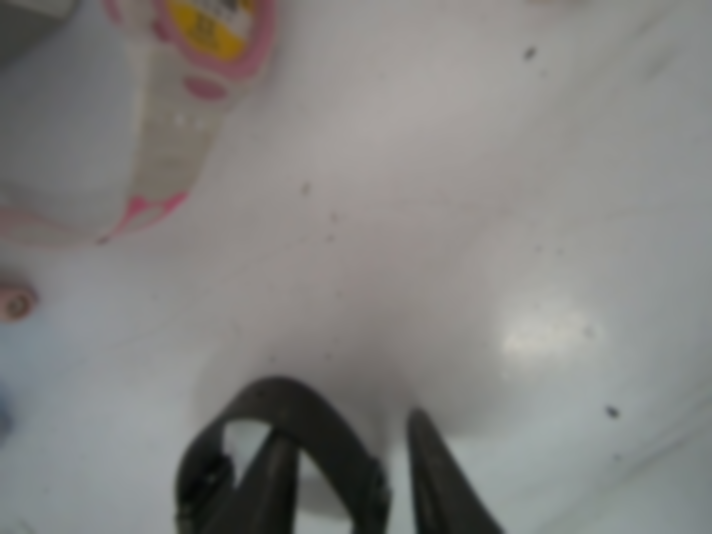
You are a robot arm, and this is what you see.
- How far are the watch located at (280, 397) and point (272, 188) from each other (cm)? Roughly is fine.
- 6 cm
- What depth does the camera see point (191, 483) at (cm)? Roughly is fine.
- 10 cm
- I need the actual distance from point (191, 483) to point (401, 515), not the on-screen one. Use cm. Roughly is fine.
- 7 cm
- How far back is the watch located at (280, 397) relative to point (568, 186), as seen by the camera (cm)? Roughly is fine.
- 3 cm
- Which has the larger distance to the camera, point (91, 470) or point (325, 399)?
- Point (91, 470)
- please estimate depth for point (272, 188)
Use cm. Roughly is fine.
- 8 cm
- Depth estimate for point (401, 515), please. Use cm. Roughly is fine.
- 11 cm
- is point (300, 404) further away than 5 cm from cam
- Yes
